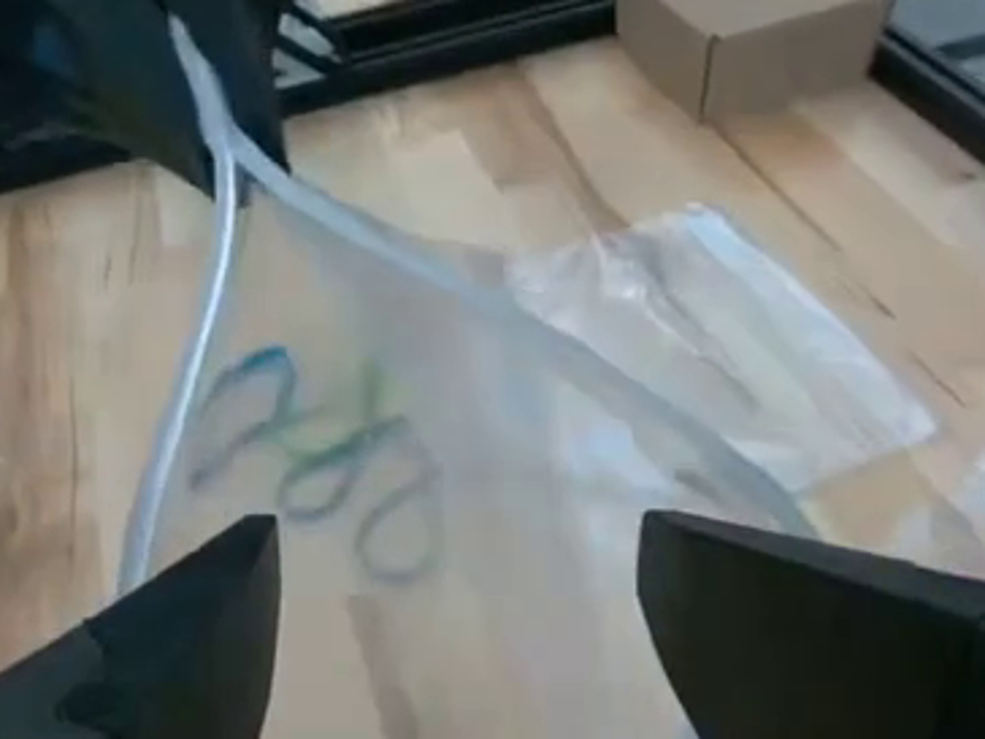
The gripper's remaining advance to be level with the bag located at (461, 458) is 23 cm.
